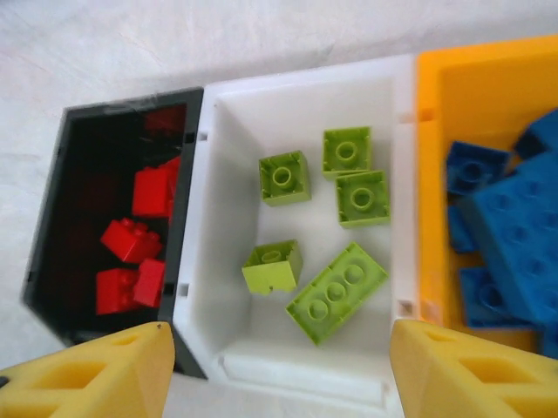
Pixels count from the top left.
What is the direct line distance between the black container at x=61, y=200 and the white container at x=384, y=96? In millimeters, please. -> 226
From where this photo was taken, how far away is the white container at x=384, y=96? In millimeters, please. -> 189
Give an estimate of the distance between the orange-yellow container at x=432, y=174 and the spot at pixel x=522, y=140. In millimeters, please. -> 89
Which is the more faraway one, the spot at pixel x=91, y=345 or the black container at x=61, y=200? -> black container at x=61, y=200
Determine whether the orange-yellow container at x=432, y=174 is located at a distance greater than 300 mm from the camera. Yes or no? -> no
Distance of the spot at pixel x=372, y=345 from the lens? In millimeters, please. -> 215
